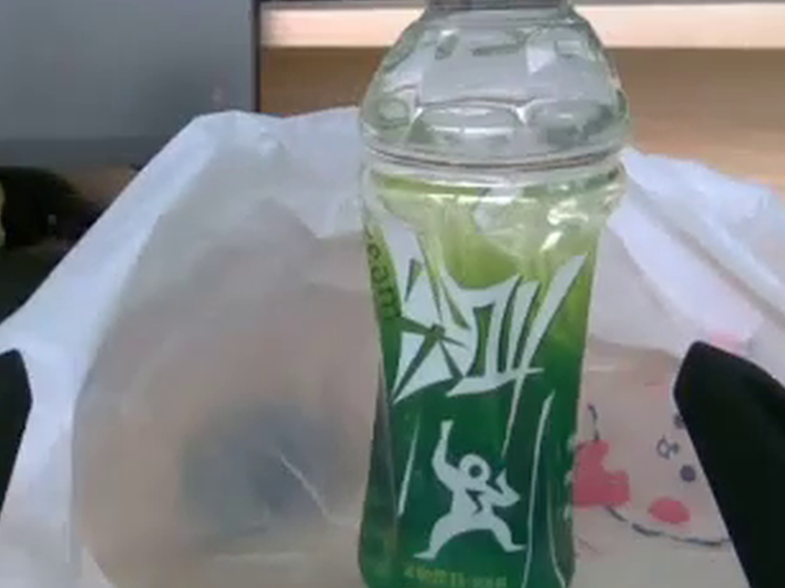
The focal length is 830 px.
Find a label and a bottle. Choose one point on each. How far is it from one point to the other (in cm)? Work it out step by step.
Label: pixel (481, 256), depth ≈ 17.9 cm
Bottle: pixel (492, 113), depth ≈ 16.3 cm
Difference across the image ≈ 2.5 cm
Depth difference = 17.9 - 16.3 = 1.6 cm
Distance = √(difference across the image² + depth difference²) = √(2.5² + 1.6²) = 3.0 cm
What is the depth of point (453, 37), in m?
0.166
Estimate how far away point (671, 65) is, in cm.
43.2
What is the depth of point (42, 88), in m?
0.427
